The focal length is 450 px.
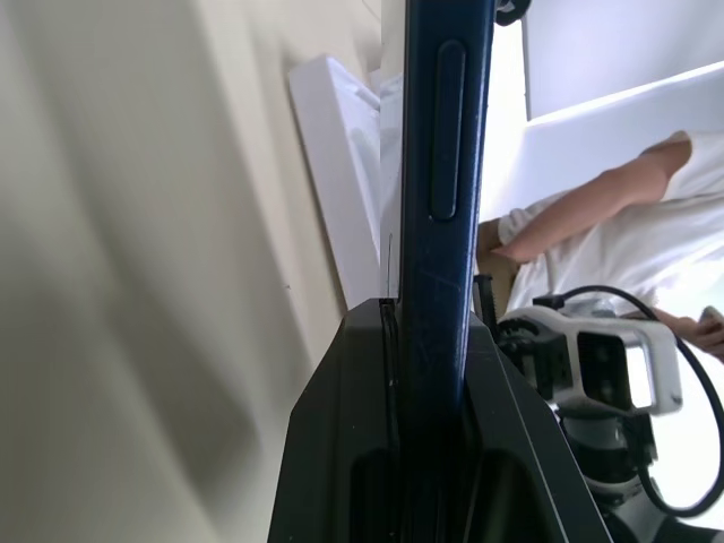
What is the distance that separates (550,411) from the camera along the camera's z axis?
68 mm

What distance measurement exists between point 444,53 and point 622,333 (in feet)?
0.77

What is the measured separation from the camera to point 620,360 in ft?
0.79

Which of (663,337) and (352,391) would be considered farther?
(663,337)

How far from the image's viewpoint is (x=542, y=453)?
6.0 cm

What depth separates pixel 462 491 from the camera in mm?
61

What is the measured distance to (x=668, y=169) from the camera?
33.76 inches

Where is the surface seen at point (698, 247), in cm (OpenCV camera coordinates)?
(68.1, -5.3, 89.7)

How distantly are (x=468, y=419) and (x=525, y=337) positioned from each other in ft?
0.79

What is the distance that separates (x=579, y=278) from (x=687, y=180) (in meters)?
0.27

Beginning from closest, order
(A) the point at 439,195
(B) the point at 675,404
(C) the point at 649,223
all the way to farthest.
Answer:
1. (A) the point at 439,195
2. (B) the point at 675,404
3. (C) the point at 649,223

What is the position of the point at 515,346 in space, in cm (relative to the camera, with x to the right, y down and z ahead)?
(9.6, 4.6, 28.1)

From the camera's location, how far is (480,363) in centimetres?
7.2

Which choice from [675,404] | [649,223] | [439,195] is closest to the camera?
[439,195]

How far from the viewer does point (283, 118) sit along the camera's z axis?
20.9 centimetres

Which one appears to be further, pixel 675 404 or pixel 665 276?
pixel 665 276

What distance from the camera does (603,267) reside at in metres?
0.92

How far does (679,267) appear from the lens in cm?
92.0

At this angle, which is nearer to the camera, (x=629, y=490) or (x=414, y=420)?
(x=414, y=420)

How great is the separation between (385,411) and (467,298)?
0.02 metres

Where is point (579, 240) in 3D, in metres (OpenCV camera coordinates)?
(0.451, -0.069, 0.928)

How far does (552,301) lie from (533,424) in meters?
0.29
